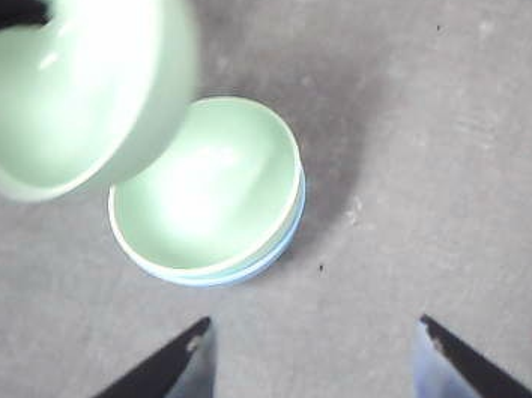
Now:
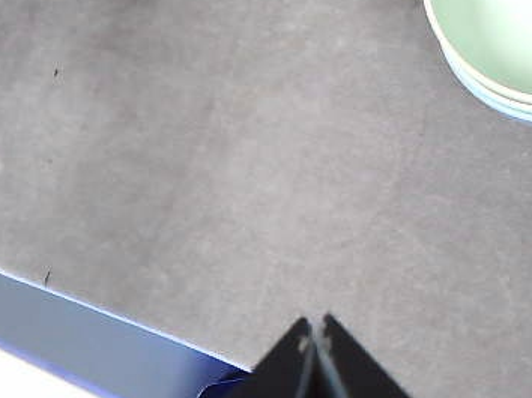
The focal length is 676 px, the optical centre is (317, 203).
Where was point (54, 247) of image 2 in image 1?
out of view
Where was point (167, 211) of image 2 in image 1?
out of view
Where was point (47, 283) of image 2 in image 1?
out of view
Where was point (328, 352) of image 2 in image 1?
on the gripper
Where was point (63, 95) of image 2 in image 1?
out of view
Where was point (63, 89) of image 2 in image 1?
out of view
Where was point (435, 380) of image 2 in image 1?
out of view
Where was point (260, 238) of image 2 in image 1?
out of view
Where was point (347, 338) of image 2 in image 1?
on the gripper
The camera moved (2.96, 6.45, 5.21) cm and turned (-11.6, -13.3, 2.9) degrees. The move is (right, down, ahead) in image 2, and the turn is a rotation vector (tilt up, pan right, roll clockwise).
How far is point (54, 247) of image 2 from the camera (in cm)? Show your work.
Same point in image 1: out of view, so can't triangulate
Depth by eye ≈ 48.3 cm
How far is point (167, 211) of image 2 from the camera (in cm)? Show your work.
Same point in image 1: out of view, so can't triangulate
Depth by eye ≈ 46.0 cm
